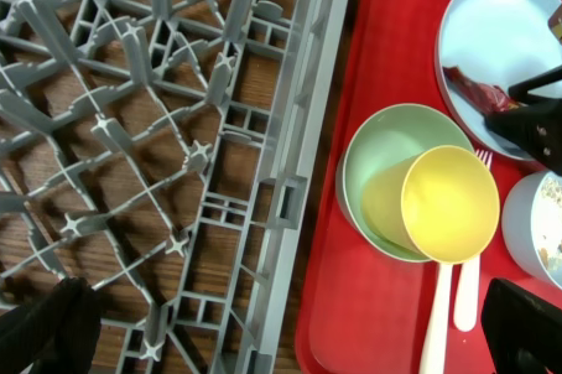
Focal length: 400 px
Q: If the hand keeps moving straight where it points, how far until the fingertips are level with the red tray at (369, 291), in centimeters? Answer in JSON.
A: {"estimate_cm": 18}
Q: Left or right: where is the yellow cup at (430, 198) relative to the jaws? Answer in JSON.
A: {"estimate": "right"}
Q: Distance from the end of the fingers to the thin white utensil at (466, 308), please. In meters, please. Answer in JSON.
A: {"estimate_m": 0.31}
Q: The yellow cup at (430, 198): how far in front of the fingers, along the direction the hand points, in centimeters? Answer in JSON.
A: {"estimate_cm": 20}
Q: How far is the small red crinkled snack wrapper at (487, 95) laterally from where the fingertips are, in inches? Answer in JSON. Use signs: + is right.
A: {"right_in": 7}
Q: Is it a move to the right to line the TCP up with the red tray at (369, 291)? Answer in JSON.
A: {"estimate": true}
